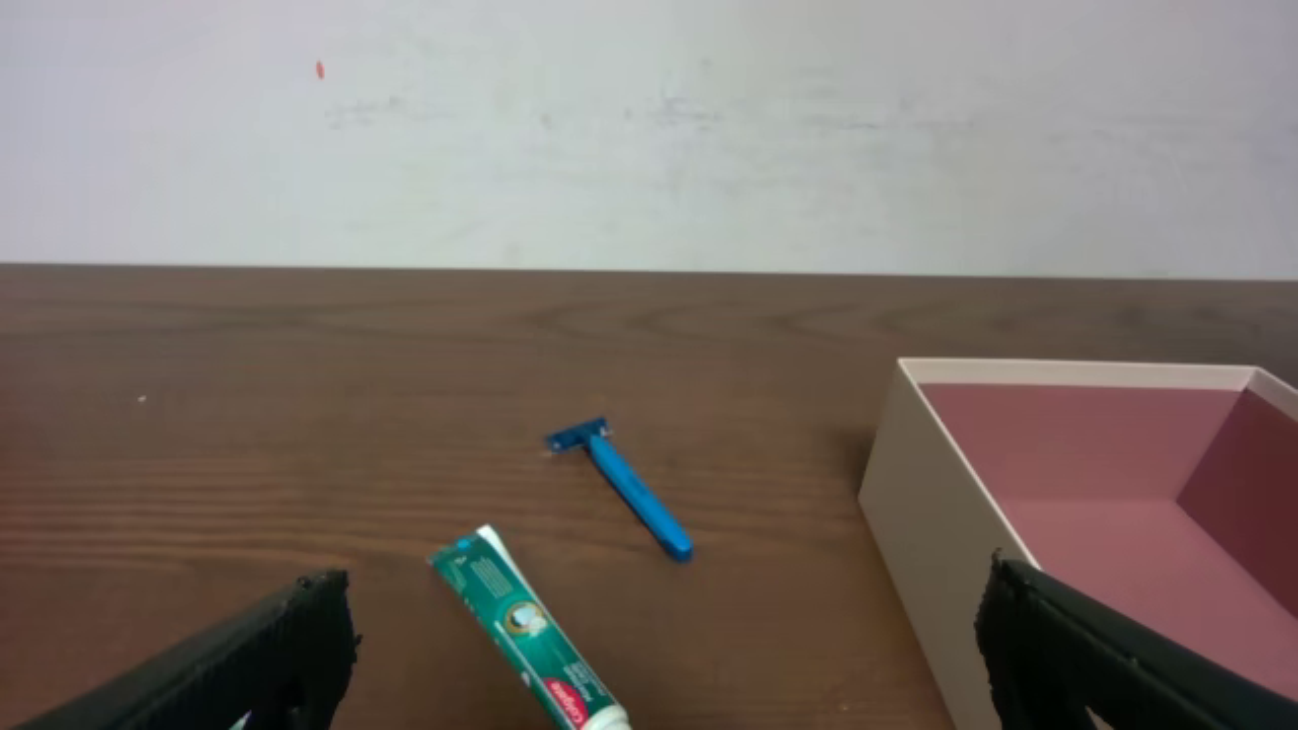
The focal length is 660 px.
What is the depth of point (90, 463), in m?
0.363
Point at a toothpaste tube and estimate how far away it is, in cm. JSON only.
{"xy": [475, 566], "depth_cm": 29.8}
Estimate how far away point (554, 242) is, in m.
0.602
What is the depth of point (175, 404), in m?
0.412
